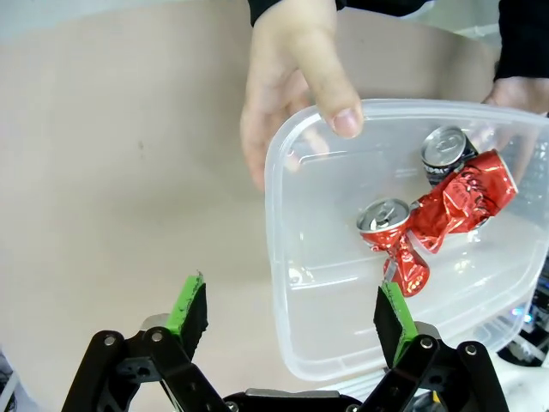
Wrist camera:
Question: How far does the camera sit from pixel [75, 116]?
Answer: About 29.8 centimetres.

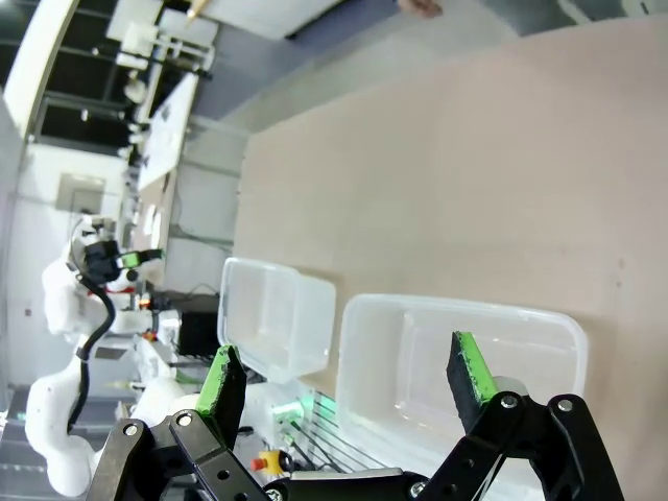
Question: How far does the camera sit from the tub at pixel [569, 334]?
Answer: About 36.8 centimetres.

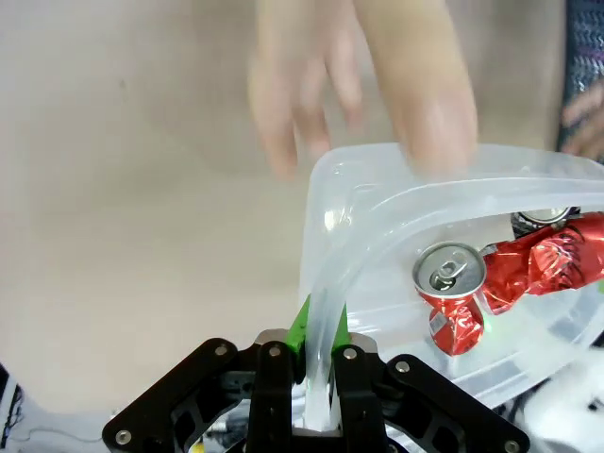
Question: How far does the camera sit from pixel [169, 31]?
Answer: About 23.5 centimetres.

